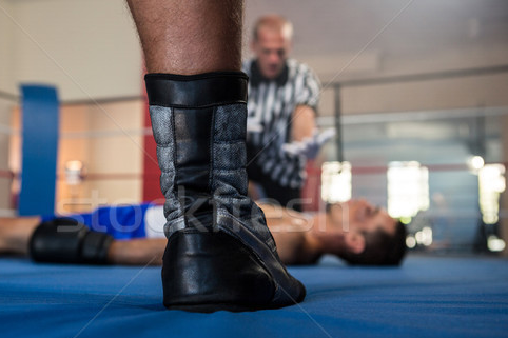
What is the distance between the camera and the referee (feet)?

10.2 ft

